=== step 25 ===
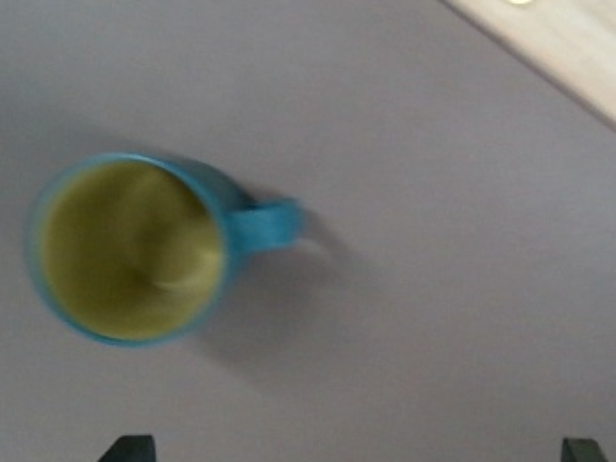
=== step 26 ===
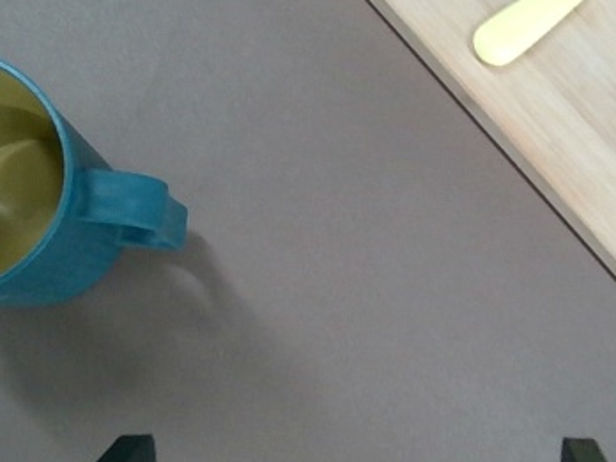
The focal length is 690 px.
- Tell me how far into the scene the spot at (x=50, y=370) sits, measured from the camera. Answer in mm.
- 313 millimeters.
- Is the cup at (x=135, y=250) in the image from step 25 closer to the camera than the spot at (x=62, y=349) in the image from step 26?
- No.
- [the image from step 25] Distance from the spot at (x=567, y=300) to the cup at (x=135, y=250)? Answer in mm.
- 244 millimeters.
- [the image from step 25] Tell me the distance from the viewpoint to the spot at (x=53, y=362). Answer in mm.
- 409 millimeters.
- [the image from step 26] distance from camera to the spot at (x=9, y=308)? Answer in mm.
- 317 millimeters.
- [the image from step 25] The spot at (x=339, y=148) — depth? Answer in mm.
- 382 millimeters.
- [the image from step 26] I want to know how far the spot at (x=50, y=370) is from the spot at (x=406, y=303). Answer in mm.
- 158 millimeters.
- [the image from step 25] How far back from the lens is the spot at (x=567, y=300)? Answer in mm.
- 379 millimeters.
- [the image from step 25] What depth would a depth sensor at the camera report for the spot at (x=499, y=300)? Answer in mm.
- 383 millimeters.
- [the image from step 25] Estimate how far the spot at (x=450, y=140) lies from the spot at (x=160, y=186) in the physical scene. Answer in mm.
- 162 millimeters.
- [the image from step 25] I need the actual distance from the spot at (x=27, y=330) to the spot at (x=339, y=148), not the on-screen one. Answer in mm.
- 202 millimeters.
